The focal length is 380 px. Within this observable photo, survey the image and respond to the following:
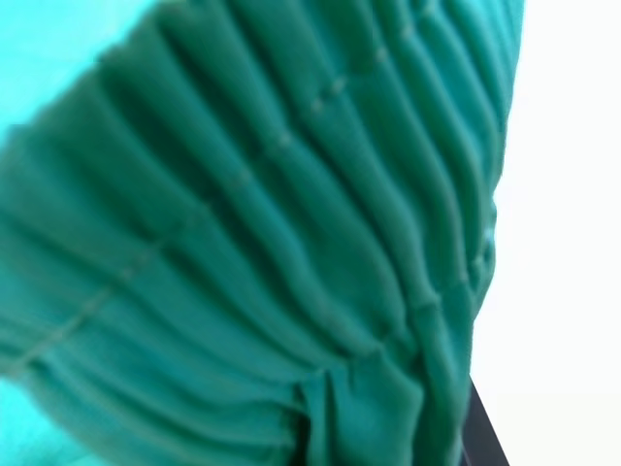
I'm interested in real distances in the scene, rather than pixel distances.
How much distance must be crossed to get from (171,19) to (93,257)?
47mm

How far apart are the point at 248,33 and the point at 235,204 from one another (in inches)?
1.33

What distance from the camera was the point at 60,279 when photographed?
0.071 meters

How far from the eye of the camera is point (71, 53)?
0.377ft

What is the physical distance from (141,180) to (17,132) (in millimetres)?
22

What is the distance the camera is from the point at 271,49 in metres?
0.076

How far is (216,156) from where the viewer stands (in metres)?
0.075

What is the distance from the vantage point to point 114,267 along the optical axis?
72 millimetres

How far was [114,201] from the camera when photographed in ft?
0.237

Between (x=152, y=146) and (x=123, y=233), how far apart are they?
1.8 cm

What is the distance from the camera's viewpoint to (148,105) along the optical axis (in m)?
0.072

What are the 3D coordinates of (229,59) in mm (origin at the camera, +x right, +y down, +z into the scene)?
(-15, -34, 74)

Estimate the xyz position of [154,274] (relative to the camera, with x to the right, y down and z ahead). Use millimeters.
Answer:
(-29, 8, 73)

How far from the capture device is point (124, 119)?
7.2cm

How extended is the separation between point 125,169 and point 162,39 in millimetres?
25

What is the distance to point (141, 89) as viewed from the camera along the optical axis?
7.1cm

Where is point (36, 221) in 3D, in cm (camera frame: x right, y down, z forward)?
(-5.0, -0.2, 7.0)

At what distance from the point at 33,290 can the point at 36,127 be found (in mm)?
30
